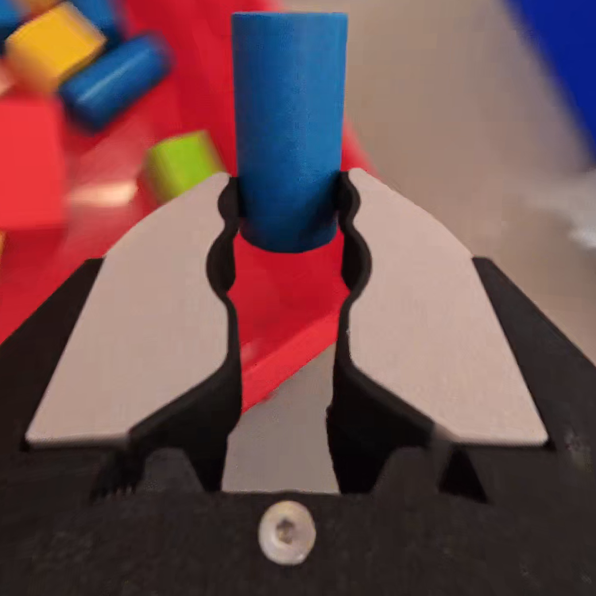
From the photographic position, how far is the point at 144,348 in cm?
7.7

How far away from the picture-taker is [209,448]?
0.080m

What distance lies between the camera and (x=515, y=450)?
0.066 meters

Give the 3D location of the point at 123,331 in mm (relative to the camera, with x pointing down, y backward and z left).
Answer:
(5, -79, 29)

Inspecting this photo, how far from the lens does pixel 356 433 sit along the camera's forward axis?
3.15 inches

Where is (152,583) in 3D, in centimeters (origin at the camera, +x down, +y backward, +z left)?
(2.7, -5.1, 1.4)

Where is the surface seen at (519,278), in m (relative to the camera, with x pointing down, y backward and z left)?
(-0.022, -0.418, -0.197)

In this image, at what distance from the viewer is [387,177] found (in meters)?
0.362

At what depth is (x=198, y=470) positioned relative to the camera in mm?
242

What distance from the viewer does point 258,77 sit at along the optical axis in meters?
0.101

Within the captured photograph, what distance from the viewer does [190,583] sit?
2.02 inches

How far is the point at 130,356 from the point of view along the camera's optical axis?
0.076m
